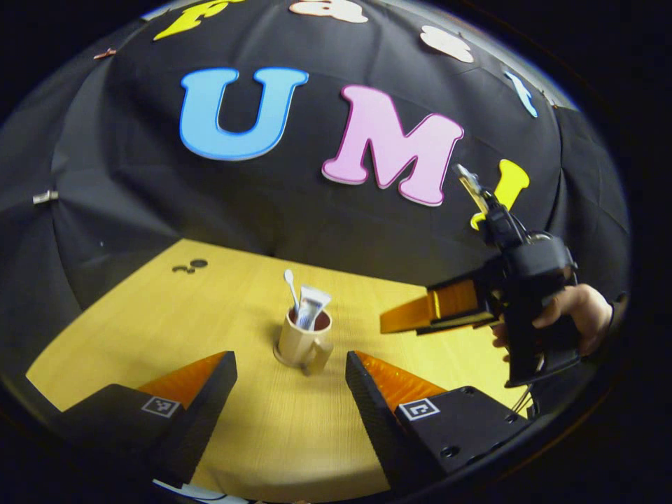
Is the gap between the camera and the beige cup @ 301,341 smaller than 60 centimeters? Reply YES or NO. YES
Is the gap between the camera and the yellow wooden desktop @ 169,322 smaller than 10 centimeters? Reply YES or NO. NO
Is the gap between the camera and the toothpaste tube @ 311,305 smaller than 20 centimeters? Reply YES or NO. NO
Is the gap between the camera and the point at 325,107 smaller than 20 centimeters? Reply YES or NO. NO
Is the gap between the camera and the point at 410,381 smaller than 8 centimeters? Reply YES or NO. NO
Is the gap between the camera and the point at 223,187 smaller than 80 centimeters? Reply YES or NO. YES
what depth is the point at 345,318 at 52.9 centimeters.
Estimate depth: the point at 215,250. Approximately 64.9 centimeters.
